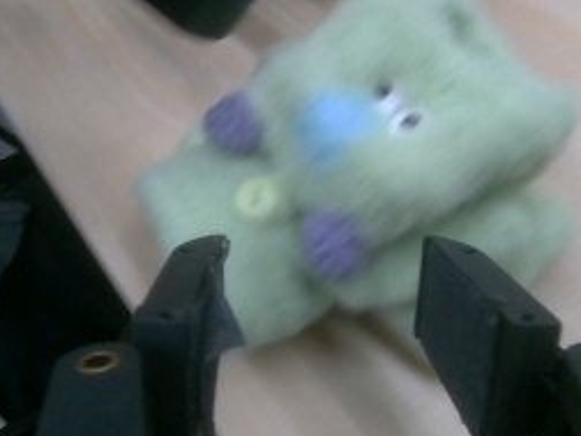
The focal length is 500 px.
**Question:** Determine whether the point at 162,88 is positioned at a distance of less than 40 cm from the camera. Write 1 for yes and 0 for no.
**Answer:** 1

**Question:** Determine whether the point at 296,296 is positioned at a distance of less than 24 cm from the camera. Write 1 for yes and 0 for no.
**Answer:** 1

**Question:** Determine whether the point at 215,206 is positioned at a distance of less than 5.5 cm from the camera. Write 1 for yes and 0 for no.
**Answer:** 0

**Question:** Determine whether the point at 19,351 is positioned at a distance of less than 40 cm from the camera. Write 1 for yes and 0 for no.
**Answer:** 1

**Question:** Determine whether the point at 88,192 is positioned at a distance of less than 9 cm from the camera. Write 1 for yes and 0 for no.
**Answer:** 0

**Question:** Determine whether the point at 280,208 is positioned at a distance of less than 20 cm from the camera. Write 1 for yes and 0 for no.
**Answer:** 1

